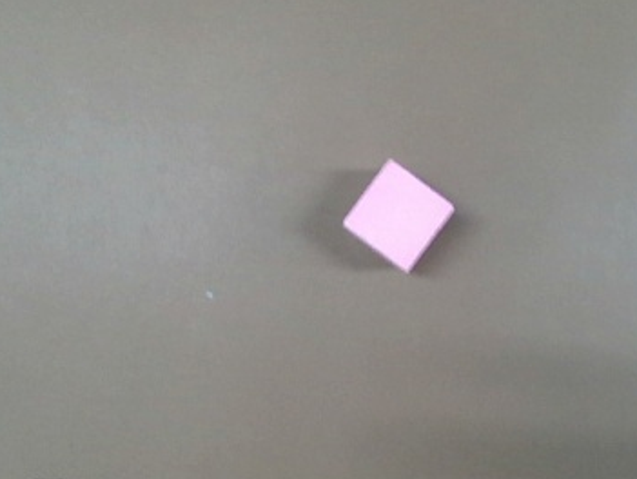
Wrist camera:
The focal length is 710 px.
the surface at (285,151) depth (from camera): 59 cm
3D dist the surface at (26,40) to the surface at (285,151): 24 cm
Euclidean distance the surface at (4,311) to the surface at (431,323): 36 cm
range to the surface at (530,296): 58 cm
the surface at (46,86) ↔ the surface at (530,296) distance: 44 cm
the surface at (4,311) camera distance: 59 cm
